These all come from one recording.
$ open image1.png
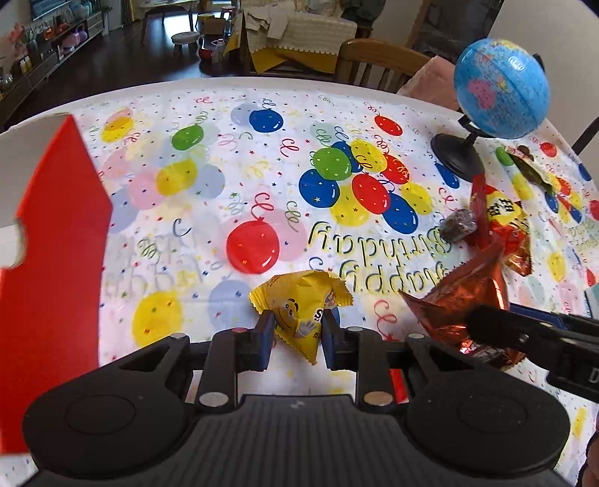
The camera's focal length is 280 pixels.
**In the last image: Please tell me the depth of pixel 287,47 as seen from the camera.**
I'd estimate 142.0 cm.

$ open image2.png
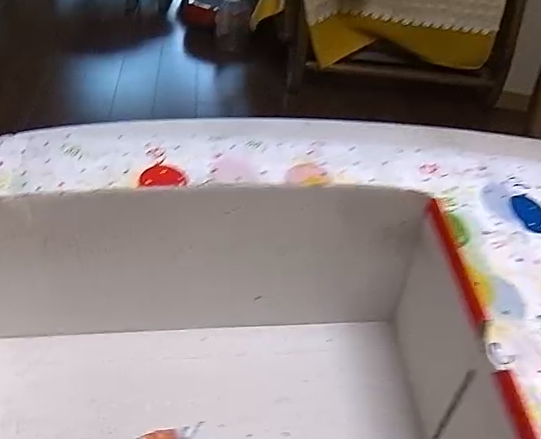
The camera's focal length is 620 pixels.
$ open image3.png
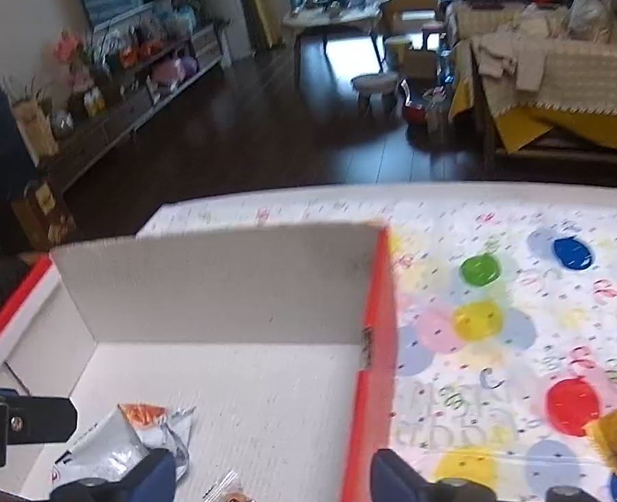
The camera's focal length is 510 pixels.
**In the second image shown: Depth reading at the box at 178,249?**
Roughly 34.7 cm from the viewpoint.

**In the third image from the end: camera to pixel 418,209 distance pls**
It's roughly 27.9 cm from the lens.

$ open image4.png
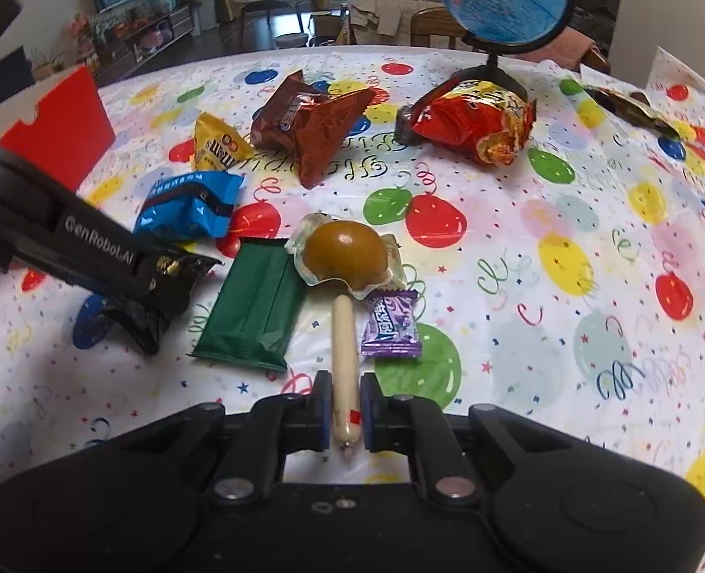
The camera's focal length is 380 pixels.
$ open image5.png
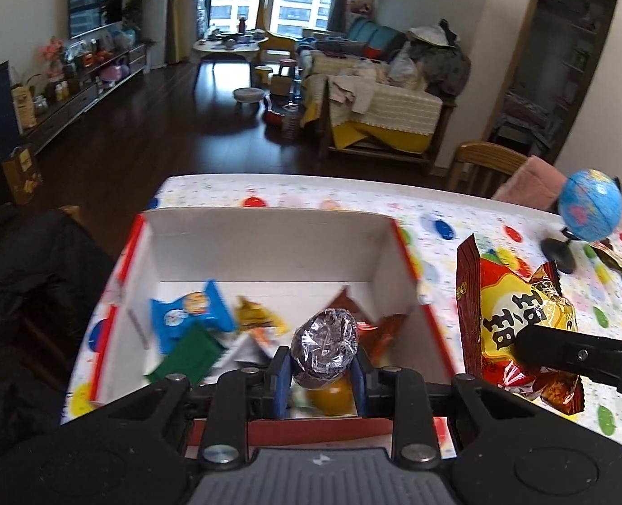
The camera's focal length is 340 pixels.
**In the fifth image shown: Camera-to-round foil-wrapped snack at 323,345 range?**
13.4 cm.

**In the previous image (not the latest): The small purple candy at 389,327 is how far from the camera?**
The small purple candy at 389,327 sits about 18.2 cm away.

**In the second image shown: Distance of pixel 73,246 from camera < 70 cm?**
yes

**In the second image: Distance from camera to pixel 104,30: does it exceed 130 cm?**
yes

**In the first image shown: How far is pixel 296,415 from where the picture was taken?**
Depth: 5.2 cm.

